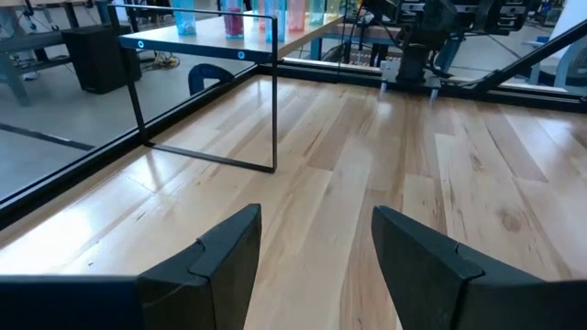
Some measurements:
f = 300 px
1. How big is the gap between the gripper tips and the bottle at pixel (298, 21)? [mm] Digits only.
397
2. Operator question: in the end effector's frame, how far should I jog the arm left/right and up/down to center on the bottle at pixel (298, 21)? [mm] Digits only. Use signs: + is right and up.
[-7, 108]
